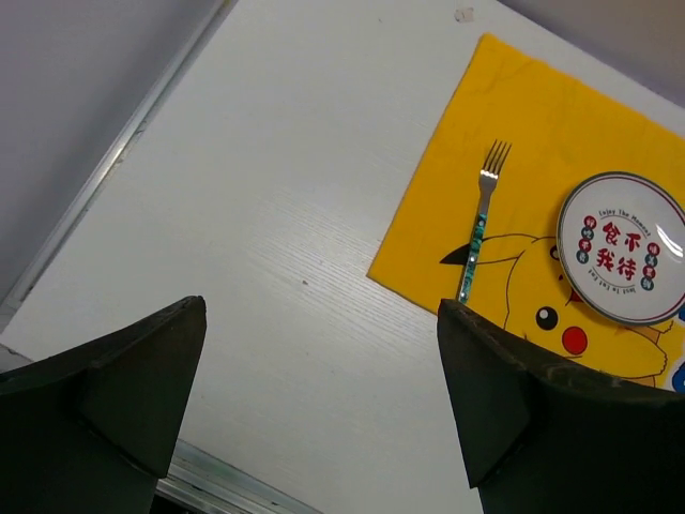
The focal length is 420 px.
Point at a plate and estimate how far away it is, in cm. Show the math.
Location: (622, 225)
Opposite edges: (620, 172), (620, 322)
Size in the image = 322 - 172 = 150 px
Actual size: about 19.9 cm
Distance = focal length * actual size / size in the image = 420 * 19.9 / 150 = 55.7 cm
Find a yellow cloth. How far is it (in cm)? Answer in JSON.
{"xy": [569, 134], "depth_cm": 56.9}
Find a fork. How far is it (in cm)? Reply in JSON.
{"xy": [488, 177], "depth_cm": 53.9}
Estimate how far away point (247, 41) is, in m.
0.531
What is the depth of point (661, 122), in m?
0.598
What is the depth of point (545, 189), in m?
0.547
